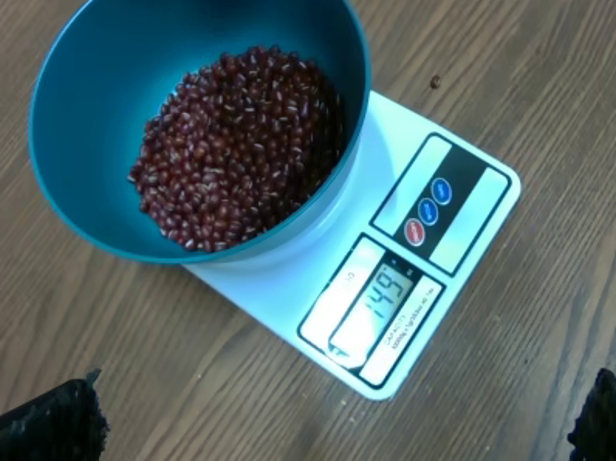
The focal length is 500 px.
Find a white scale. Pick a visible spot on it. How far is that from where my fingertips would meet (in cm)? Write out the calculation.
Where the fingertips would meet: at (343, 410), depth: about 9.5 cm
White scale: at (352, 290), depth: about 27.8 cm
Forward = object depth - fingertip depth = 27.8 - 9.5 = 18.3 cm
Right of the fingertips: about 0.3 cm
Down from the fingertips: about -0.2 cm
Straight-line distance = sqrt(forward^2 + right^2 + down^2) = sqrt(18.3^2 + 0.3^2 + (-0.2)^2) = 18.3 cm
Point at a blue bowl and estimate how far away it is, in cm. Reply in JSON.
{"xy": [166, 19], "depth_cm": 28.3}
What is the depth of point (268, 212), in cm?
26.2
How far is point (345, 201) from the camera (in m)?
0.289
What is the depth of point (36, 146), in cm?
23.4
